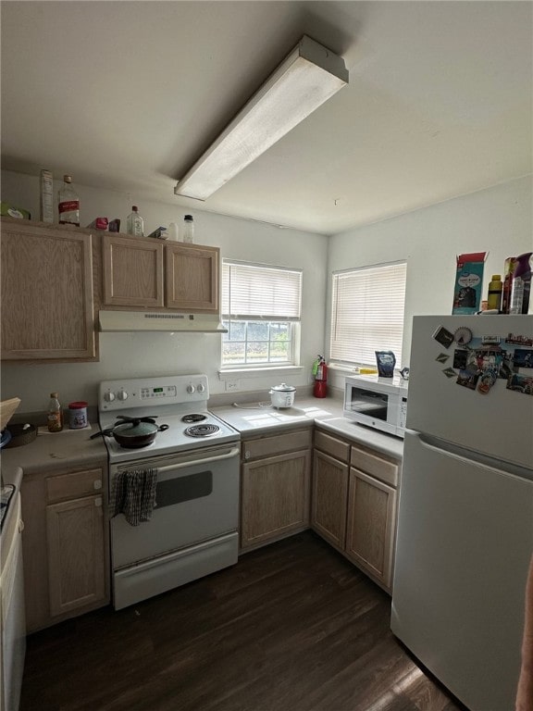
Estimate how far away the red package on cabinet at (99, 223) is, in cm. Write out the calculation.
Edges: (87, 226), (108, 227)
Actual size: about 12.4 cm
Size in the image = sqrt((108 - 87)^2 + (227 - 226)^2) = 21 px
Focal length: about 320 px
Distance from the camera = focal length * actual size / size in the image = 320 * 12.4 / 21 = 189.0 cm
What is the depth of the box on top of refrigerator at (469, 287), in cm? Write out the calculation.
Edges: (471, 253), (466, 314)
Actual size: about 26.0 cm
Size in the image = sqrt((471 - 466)^2 + (314 - 253)^2) = 61 px
Distance from the camera = focal length * actual size / size in the image = 320 * 26.0 / 61 = 136.4 cm
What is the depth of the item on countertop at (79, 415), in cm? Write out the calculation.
Edges: (78, 401), (78, 429)
Actual size: about 17.7 cm
Size in the image = 429 - 401 = 28 px
Distance from the camera = focal length * actual size / size in the image = 320 * 17.7 / 28 = 202.3 cm
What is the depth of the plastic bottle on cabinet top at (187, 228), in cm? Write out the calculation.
Edges: (188, 214), (188, 243)
Actual size: about 20.2 cm
Size in the image = 243 - 214 = 29 px
Distance from the camera = focal length * actual size / size in the image = 320 * 20.2 / 29 = 222.9 cm
